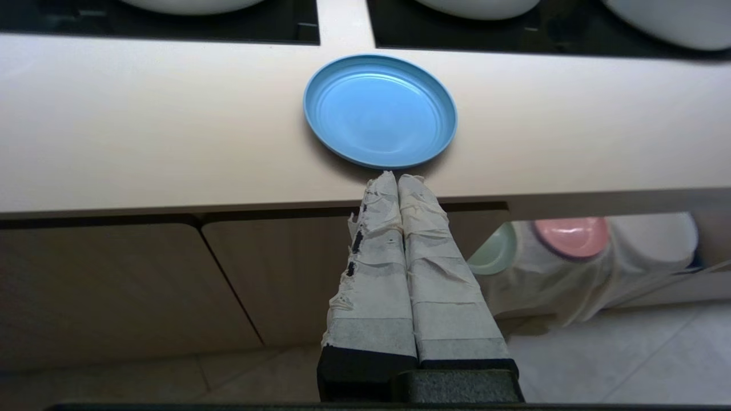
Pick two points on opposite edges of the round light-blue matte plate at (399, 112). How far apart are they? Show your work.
Actual span ≈ 19.6 cm
Endpoints: (305, 112), (456, 112)
Apparent span = 456 - 305 = 151 px
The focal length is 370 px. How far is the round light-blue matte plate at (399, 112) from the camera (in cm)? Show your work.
Depth = focal length · actual span / apparent span = 370 · 19.6 / 151 = 48.0 cm
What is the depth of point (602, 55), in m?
0.647
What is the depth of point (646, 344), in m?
1.338
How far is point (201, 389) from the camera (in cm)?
110.3
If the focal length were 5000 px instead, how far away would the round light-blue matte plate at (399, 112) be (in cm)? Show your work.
Depth = focal length · actual span / apparent span = 5000 · 19.6 / 151 = 649.0 cm
